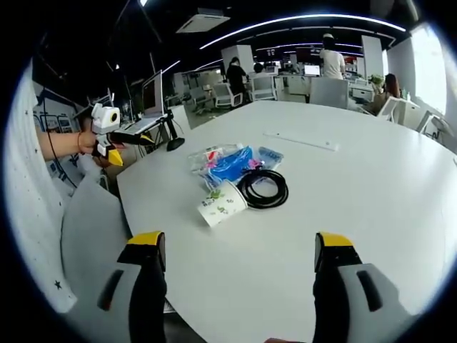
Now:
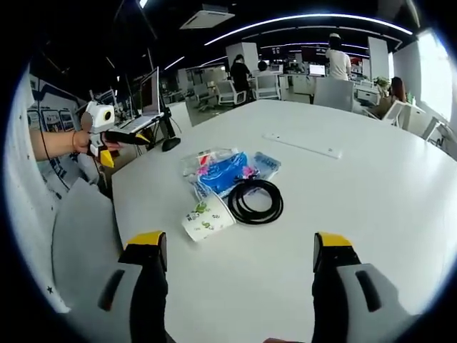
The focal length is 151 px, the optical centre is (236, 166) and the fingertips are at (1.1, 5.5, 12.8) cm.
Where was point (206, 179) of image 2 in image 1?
[216, 171]
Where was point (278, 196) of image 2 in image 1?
[283, 184]
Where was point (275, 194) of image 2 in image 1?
[280, 182]
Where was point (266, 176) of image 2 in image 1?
[271, 167]
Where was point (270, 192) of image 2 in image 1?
[276, 180]
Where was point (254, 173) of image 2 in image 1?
[260, 164]
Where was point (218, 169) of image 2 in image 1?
[226, 163]
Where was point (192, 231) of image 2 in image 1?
[208, 216]
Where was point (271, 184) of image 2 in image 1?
[276, 173]
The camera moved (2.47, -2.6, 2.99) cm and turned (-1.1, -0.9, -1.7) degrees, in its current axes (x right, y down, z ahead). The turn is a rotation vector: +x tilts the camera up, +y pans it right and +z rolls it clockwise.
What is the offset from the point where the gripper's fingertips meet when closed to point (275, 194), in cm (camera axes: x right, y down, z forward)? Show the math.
Same point in image 1: (280, 182)
Lens distortion: small
Without the rotation = (280, 182) rotated by (1.1, 0.9, 1.7) degrees = (282, 180)
Parallax in y = 180 - 194 = -14 px
Pixels from centre = 180 - 166 = 14 px
Depth = (focal length * move down - pixels from centre * move ahead) / parallax = (151 * (-2.6) - 14 * 2.99) / (-14) = (-392.6 - 41.86) / (-14) = -434.46 / (-14) = 31.0 cm
Right of the camera ≈ 8.3 cm
Down from the camera ≈ 6.0 cm
Offset = (right, down, depth) - fingertips = (8.3, 6.0, 31.0) - (1.1, 5.5, 12.8) = (7.2, 0.5, 18.2) cm
Between the fingers? no
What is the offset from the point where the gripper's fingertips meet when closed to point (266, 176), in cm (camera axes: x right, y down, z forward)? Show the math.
Same point in image 1: (271, 167)
Lens distortion: small
Without the rotation = (271, 167) rotated by (1.1, 0.9, 1.7) degrees = (274, 165)
Parallax in y = 165 - 176 = -11 px
Pixels from centre = 165 - 166 = -1 px
Depth = (focal length * move down - pixels from centre * move ahead) / parallax = (151 * (-2.6) - (-1) * 2.99) / (-11) = (-392.6 - (-2.99)) / (-11) = -389.61 / (-11) = 35.4 cm
Right of the camera ≈ 7.2 cm
Down from the camera ≈ 2.5 cm
Offset = (right, down, depth) - fingertips = (7.2, 2.5, 35.4) - (1.1, 5.5, 12.8) = (6.1, -3.0, 22.6) cm
Between the fingers? no
